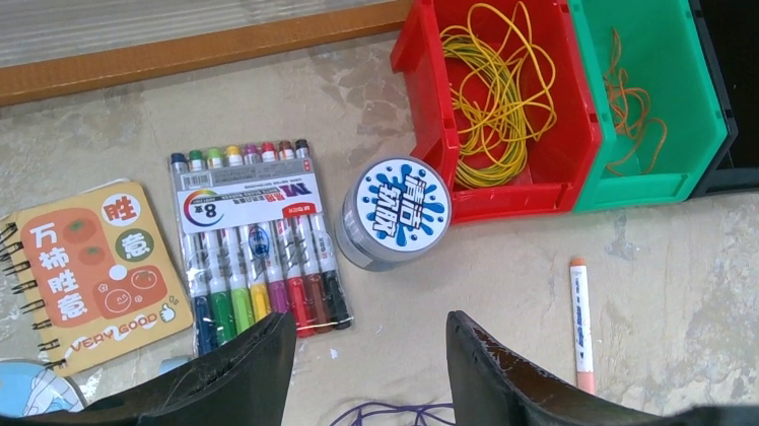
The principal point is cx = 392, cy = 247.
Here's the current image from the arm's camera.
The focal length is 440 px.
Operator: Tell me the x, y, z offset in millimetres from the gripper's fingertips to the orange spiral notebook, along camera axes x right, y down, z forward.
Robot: (-184, -23, 119)
